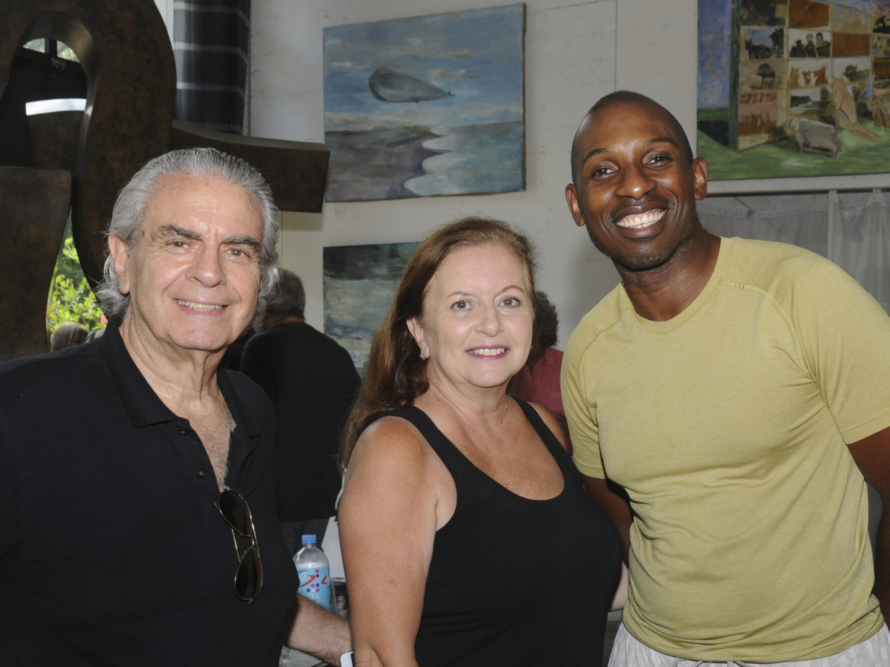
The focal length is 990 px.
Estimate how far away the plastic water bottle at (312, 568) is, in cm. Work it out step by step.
Edges: (315, 534), (325, 609)
Real span ≈ 21.6 cm
Span in pixels = sqrt((325 - 315)^2 + (609 - 534)^2) = 76 px
Depth = focal length * real span / span in pixels = 990 * 21.6 / 76 = 281.4 cm
